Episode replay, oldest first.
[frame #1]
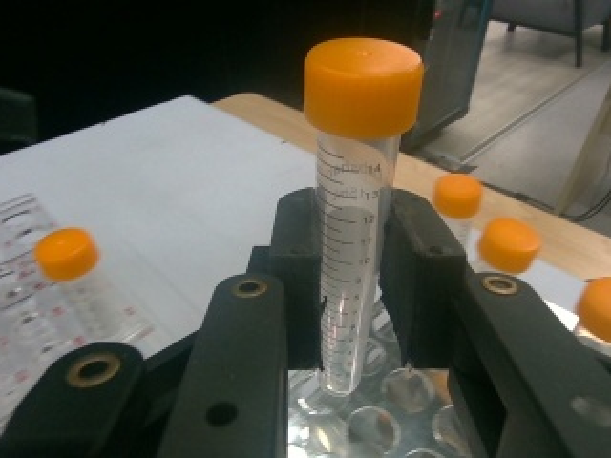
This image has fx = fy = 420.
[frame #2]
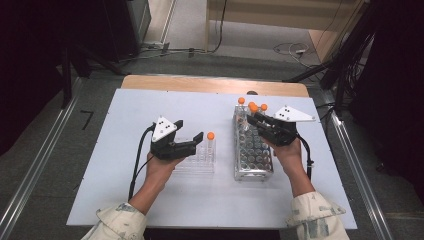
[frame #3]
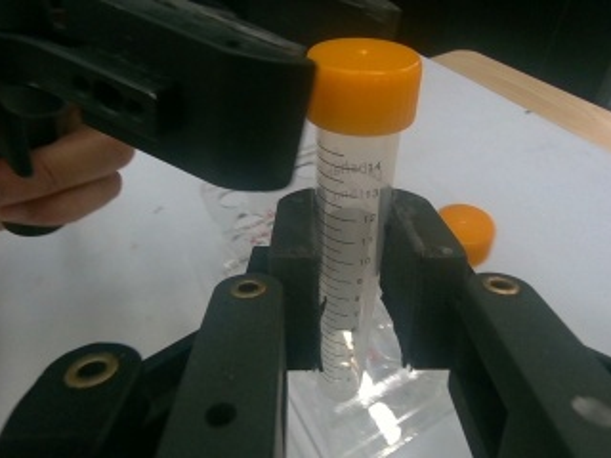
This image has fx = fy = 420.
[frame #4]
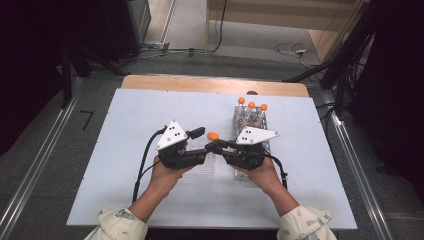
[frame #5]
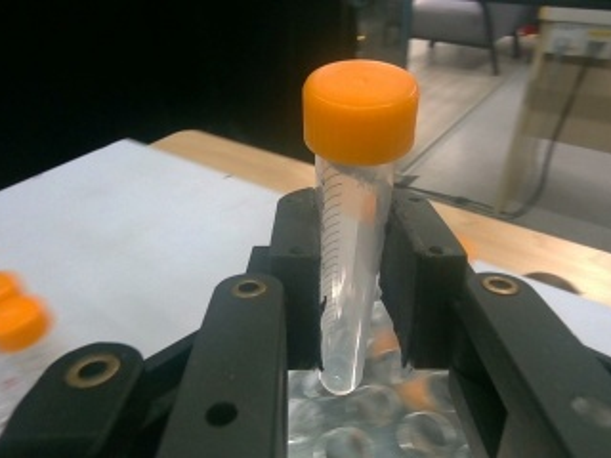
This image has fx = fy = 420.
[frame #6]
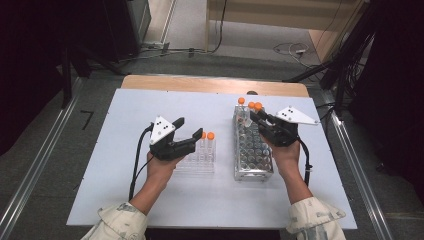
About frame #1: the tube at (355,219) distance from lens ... 8.6 cm
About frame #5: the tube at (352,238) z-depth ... 8.4 cm
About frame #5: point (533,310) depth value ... 6.4 cm
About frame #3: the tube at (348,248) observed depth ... 9.0 cm
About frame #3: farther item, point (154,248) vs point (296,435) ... point (154,248)
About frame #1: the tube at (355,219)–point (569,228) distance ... 39.0 cm
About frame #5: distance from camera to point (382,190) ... 7.8 cm
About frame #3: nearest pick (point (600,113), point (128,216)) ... point (128,216)
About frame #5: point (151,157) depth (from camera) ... 54.1 cm
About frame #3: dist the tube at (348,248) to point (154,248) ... 25.2 cm
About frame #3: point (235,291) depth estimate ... 7.1 cm
